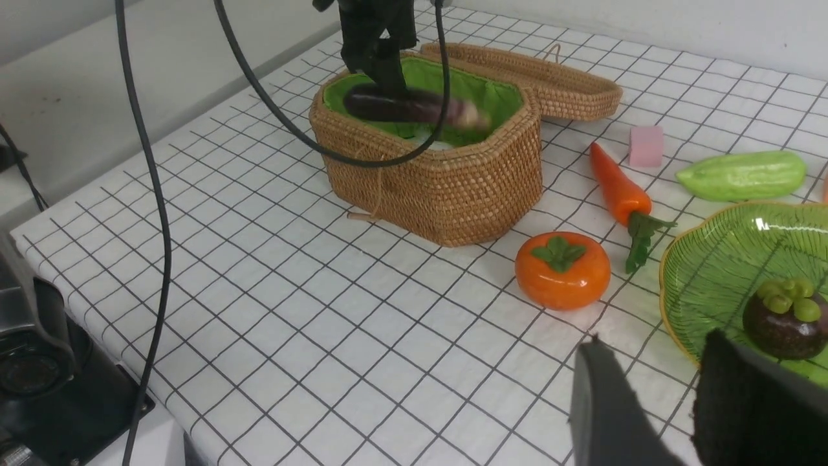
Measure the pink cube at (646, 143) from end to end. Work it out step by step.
Actual size: about 4.8 cm
Edge pixels: (646, 127), (646, 167)
Apparent size = 167 - 127 = 40 px
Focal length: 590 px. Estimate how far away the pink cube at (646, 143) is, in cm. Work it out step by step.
Distance from the camera = focal length * actual size / apparent size = 590 * 4.8 / 40 = 70.8 cm
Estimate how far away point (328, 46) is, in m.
1.117
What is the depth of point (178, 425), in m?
0.578
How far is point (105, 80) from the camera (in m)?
1.180
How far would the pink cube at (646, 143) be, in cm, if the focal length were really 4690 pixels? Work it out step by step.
Distance from the camera = focal length * actual size / apparent size = 4690 * 4.8 / 40 = 562.8 cm
